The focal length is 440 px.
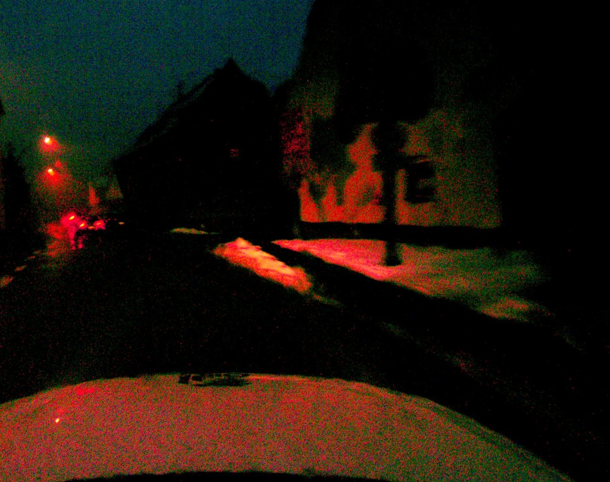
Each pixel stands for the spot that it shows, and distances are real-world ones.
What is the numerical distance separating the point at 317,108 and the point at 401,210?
5.24m

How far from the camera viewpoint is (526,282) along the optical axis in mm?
8104

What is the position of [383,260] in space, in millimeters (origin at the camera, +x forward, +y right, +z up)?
(10141, 1647, -393)

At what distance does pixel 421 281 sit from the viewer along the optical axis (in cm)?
836

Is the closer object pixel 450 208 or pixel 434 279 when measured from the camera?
pixel 434 279

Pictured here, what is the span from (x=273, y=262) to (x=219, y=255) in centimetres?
362

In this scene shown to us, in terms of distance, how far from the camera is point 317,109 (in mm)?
16558

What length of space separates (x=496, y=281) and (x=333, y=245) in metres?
5.04

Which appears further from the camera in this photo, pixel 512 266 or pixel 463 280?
pixel 512 266

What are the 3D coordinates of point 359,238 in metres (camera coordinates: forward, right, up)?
(15.60, 1.76, 0.11)

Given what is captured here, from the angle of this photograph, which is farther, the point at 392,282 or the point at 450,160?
the point at 450,160

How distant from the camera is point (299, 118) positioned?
15.3m

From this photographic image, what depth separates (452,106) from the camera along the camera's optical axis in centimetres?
1243

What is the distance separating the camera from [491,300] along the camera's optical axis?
693cm

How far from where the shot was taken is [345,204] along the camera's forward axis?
15.9 meters

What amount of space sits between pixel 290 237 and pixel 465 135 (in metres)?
7.26

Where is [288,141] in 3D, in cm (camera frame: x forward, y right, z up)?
(1610, -62, 360)

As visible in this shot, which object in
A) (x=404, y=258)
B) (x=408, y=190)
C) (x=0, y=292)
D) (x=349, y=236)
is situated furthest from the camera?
(x=349, y=236)

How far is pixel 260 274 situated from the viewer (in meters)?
10.0

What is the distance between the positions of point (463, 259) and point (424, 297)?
3046 mm

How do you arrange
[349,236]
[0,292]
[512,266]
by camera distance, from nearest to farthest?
[0,292], [512,266], [349,236]

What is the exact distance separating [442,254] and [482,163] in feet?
10.1

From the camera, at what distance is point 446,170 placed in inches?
504
